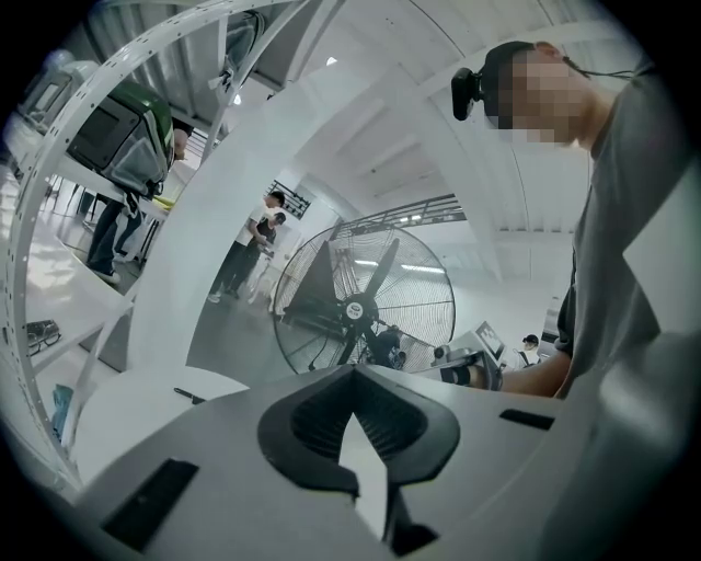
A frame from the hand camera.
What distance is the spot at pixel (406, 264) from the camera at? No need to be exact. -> Approx. 66cm.
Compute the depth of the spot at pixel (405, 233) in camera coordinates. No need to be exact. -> Approx. 67cm.
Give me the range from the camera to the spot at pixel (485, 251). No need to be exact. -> Approx. 211cm.
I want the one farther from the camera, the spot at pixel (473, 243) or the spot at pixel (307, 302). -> The spot at pixel (473, 243).
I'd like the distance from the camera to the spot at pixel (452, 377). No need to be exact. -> Approx. 17cm.
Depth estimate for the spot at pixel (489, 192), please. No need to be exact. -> Approx. 148cm.
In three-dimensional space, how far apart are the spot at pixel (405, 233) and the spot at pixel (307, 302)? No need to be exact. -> Approx. 53cm.
